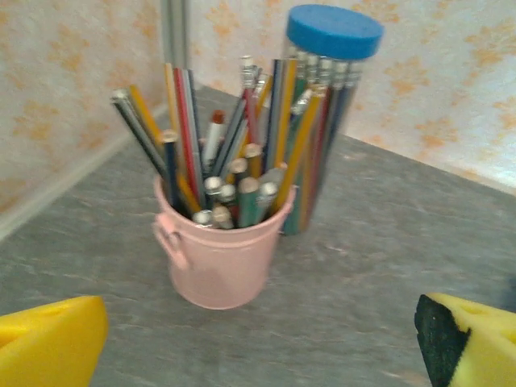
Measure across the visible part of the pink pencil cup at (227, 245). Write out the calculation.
Actual span ≈ 9.0 cm
Edges: (157, 240), (274, 249)
Span in the image = sqrt((274 - 157)^2 + (249 - 240)^2) = 117 px
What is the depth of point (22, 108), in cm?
33.4
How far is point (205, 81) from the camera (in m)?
0.563
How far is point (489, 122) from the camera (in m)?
0.417
